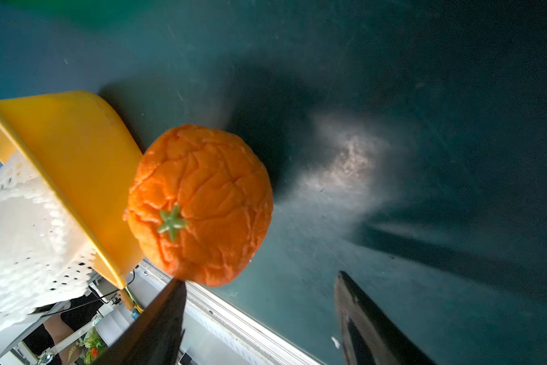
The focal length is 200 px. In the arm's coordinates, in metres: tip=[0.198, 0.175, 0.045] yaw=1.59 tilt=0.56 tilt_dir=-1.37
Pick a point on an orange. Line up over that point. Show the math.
Orange: at (201, 200)
Where the gripper would land: (294, 225)
Gap right in the picture ≈ -0.022 m
Gap up in the picture ≈ 0.042 m
Picture right, in the arm's axes = (cos(yaw), sin(yaw)) = (cos(1.59), sin(1.59)) = (-0.019, 1.000)
Picture up, in the arm's axes = (-sin(yaw), cos(yaw)) = (-1.000, -0.019)
Move = gap right × picture right + gap up × picture up = -0.022 × (-0.019, 1.000) + 0.042 × (-1.000, -0.019) = (-0.042, -0.023) m
New position = tip + move = (0.198, 0.175) + (-0.042, -0.023) = (0.156, 0.152) m
Length of the move = √((-0.042)² + (-0.023)²) = 0.048 m
Lined up before moving (within 0.02 m)? 0.048 ≥ 0.02, so no
